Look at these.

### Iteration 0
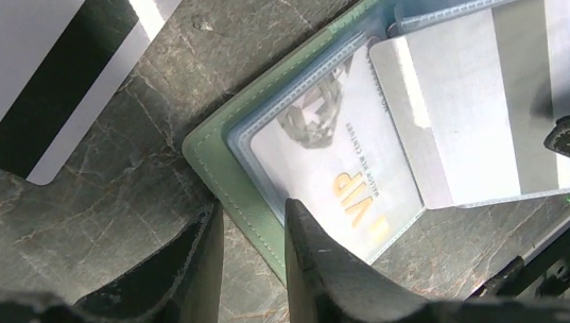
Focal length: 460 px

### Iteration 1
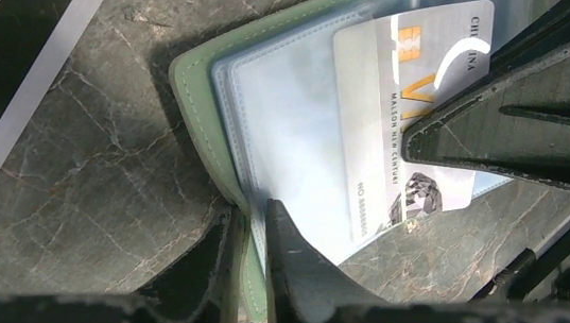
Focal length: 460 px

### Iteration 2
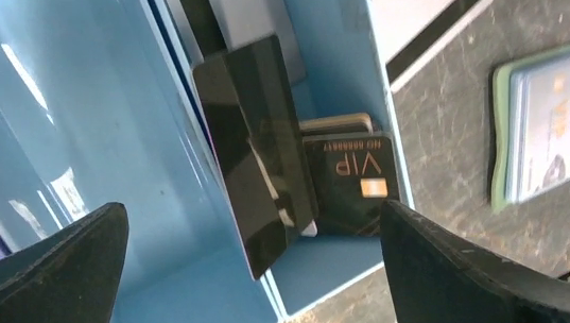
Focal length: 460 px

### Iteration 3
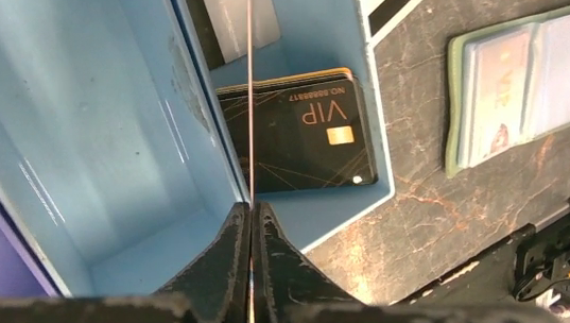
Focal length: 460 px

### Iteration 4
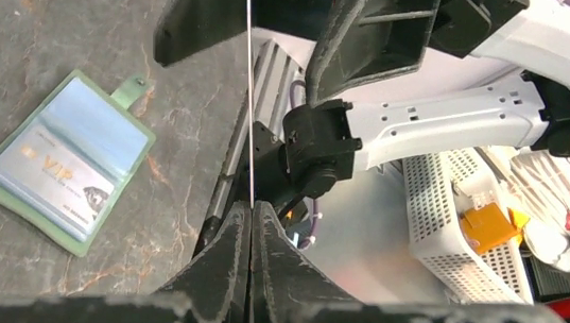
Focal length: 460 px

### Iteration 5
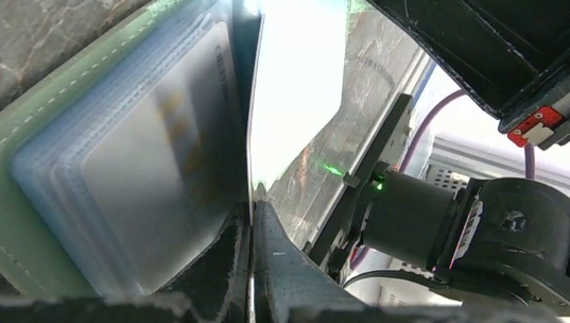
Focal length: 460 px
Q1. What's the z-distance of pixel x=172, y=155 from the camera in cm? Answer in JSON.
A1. {"answer_cm": 11.2}

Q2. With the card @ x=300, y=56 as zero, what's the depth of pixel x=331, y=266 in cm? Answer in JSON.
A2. {"answer_cm": 14.9}

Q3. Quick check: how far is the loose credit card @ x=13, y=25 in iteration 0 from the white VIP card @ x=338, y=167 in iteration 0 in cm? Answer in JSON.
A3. {"answer_cm": 10.4}

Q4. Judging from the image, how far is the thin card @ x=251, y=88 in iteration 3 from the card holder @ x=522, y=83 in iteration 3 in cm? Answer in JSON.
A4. {"answer_cm": 23.9}

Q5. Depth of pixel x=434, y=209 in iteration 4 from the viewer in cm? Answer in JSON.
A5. {"answer_cm": 77.9}

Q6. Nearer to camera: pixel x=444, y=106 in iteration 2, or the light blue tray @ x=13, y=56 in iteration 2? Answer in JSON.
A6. {"answer": "light blue tray @ x=13, y=56 in iteration 2"}

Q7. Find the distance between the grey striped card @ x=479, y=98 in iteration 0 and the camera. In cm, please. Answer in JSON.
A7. {"answer_cm": 15.2}

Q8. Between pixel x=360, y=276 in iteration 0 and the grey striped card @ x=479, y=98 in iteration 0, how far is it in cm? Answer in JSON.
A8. {"answer_cm": 9.1}

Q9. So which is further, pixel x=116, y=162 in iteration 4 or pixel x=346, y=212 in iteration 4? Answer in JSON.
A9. {"answer": "pixel x=346, y=212 in iteration 4"}

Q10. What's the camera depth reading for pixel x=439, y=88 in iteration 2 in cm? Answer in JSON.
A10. {"answer_cm": 28.4}

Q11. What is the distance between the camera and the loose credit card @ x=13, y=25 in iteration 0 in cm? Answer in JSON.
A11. {"answer_cm": 9.8}

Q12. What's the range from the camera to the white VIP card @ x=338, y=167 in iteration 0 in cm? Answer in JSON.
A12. {"answer_cm": 15.8}

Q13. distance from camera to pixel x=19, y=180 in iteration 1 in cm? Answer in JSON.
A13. {"answer_cm": 11.7}

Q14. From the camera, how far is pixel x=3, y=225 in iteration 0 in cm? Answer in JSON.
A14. {"answer_cm": 11.6}

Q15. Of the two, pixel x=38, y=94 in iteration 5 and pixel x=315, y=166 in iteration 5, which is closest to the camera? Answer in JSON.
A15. {"answer": "pixel x=38, y=94 in iteration 5"}

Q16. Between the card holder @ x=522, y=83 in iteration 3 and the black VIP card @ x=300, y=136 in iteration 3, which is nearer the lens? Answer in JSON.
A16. {"answer": "black VIP card"}

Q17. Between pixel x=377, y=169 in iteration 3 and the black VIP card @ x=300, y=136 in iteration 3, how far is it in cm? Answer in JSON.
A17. {"answer_cm": 4.0}

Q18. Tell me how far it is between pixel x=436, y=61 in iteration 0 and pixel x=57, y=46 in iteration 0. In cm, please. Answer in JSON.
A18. {"answer_cm": 10.8}

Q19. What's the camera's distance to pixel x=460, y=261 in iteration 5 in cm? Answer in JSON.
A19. {"answer_cm": 29.8}

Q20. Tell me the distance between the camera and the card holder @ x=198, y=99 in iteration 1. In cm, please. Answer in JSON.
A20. {"answer_cm": 13.0}

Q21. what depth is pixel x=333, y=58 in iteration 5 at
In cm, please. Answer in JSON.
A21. {"answer_cm": 20.0}

